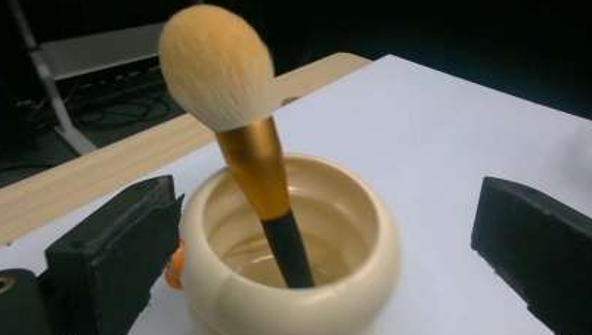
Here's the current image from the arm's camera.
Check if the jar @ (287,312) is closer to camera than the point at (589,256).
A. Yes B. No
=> B.
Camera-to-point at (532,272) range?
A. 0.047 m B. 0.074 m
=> B.
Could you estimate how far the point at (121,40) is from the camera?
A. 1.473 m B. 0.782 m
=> A.
